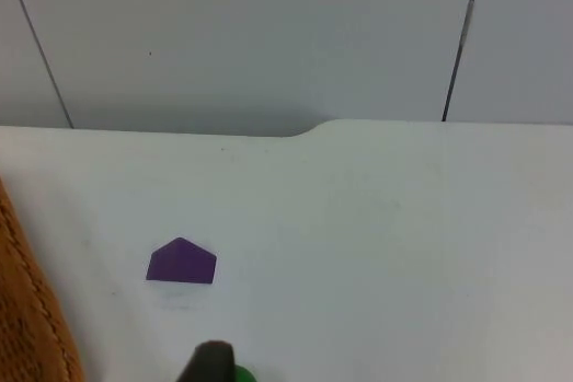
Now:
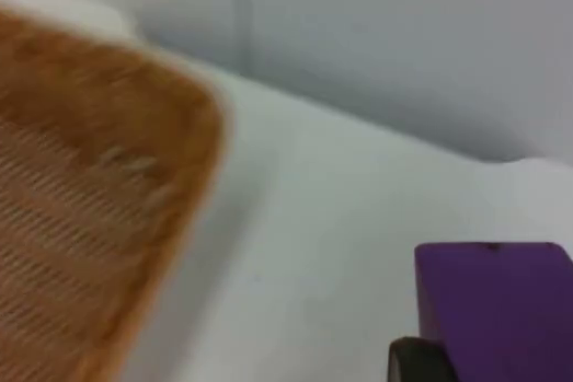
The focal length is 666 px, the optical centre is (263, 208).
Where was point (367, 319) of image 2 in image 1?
[224, 289]
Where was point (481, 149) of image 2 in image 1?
[286, 129]
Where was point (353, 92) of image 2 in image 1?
[165, 114]
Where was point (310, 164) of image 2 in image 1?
[144, 182]
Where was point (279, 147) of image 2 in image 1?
[113, 176]
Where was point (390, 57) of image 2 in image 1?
[181, 73]
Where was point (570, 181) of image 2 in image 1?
[360, 131]
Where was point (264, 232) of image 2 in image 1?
[117, 249]
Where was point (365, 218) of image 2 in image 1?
[202, 210]
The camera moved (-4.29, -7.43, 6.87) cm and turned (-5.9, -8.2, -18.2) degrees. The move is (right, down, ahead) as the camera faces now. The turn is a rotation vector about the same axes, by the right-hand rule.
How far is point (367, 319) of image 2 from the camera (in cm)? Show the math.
In image 1: (224, 289)
Lens distortion: small
Without the rotation = (224, 289) rotated by (5.9, 8.2, 18.2) degrees = (305, 220)
Shift in y = 220 - 319 = -99 px
Pixels from centre = 220 - 208 = 12 px
Depth = (focal length * move down - pixels from centre * move ahead) / shift = (666 * (-7.43) - 12 * 6.87) / (-99) = (-4948.38 - 82.44) / (-99) = -5030.82 / (-99) = 50.8 cm
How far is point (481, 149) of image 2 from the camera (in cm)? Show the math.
In image 1: (286, 129)
Lens distortion: small
Without the rotation = (286, 129) rotated by (5.9, 8.2, 18.2) degrees = (418, 84)
Shift in y = 84 - 149 = -65 px
Pixels from centre = 84 - 208 = -124 px
Depth = (focal length * move down - pixels from centre * move ahead) / shift = (666 * (-7.43) - (-124) * 6.87) / (-65) = (-4948.38 - (-851.88)) / (-65) = -4096.5 / (-65) = 63.0 cm
